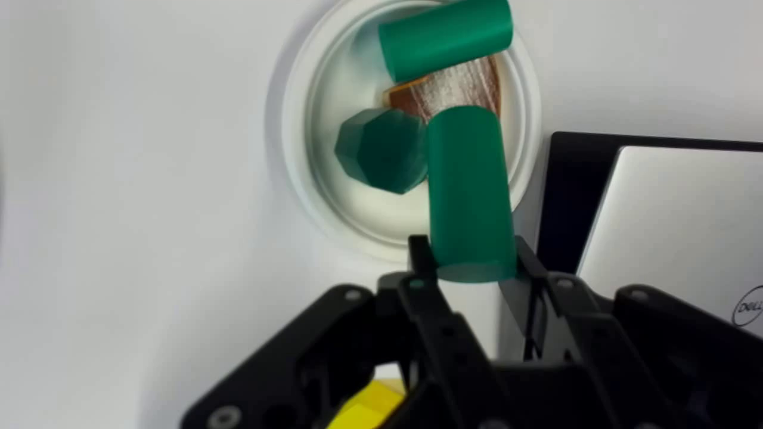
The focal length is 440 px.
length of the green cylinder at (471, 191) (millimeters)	66
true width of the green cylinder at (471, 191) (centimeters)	3
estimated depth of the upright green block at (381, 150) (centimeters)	20
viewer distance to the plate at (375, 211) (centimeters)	25
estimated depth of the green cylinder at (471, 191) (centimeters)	15
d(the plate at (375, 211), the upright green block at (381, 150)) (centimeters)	6
